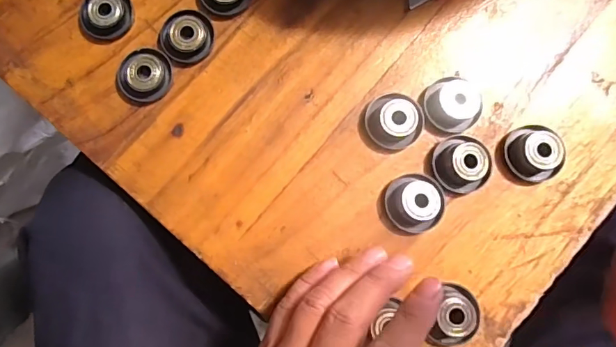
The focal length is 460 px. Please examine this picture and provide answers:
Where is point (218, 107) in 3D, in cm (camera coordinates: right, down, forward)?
(-5.4, -4.0, 26.9)

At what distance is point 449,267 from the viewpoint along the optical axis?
27.7cm

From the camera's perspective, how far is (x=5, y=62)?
0.257 metres

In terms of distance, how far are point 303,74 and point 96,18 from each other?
13.1 cm

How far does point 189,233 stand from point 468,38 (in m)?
0.204

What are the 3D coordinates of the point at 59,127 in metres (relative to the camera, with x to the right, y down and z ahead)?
(-0.151, -0.028, 0.258)

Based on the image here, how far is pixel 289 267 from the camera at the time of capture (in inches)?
10.44

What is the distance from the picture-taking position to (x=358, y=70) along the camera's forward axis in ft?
0.930

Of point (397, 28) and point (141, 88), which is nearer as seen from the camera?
point (141, 88)

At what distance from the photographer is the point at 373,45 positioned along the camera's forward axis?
286mm

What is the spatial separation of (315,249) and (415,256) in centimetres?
5.7

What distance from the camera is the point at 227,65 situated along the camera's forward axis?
0.897ft

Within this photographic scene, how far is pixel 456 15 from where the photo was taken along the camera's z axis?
0.293 meters

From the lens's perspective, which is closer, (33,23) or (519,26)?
(33,23)

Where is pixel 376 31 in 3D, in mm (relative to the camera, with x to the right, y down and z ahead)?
(40, -87, 287)

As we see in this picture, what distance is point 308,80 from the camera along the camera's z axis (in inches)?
10.97

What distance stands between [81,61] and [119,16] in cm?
3.6

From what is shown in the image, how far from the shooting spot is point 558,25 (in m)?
0.301

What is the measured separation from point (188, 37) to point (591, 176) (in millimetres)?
248

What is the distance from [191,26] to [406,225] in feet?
0.564
